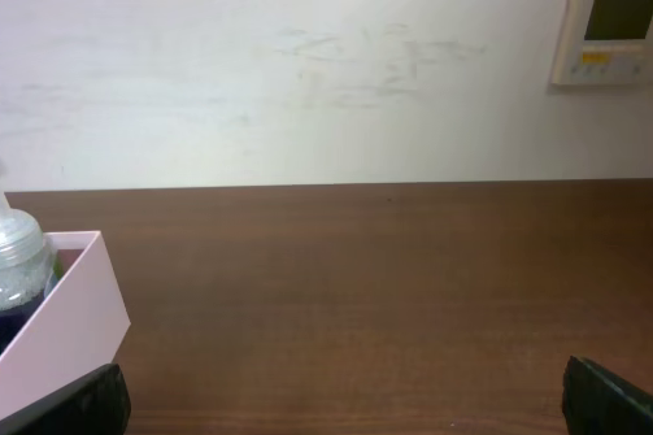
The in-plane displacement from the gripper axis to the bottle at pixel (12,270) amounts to 19 centimetres to the left and 6 centimetres down.
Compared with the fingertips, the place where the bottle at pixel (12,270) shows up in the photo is higher.
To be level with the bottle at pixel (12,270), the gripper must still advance 15 centimetres.
